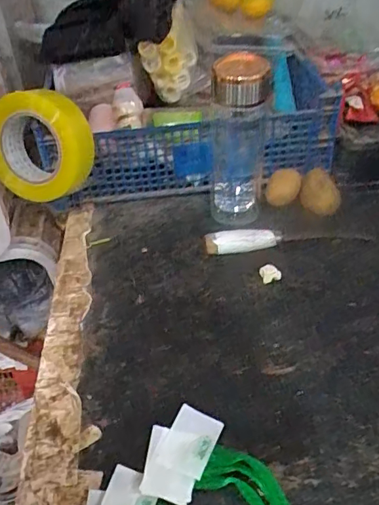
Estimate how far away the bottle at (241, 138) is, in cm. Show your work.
Edge pixels: (242, 51), (238, 225)
Actual span: about 20.5 cm
Span in the image = sqrt((242 - 238)^2 + (225 - 51)^2) = 174 px
Focal length: about 500 px
Depth = focal length * actual span / span in the image = 500 * 20.5 / 174 = 58.9 cm
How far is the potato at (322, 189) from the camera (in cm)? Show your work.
Edge pixels: (320, 168), (320, 216)
Actual span: about 6.2 cm
Span in the image = 216 - 168 = 48 px
Depth = focal length * actual span / span in the image = 500 * 6.2 / 48 = 64.6 cm
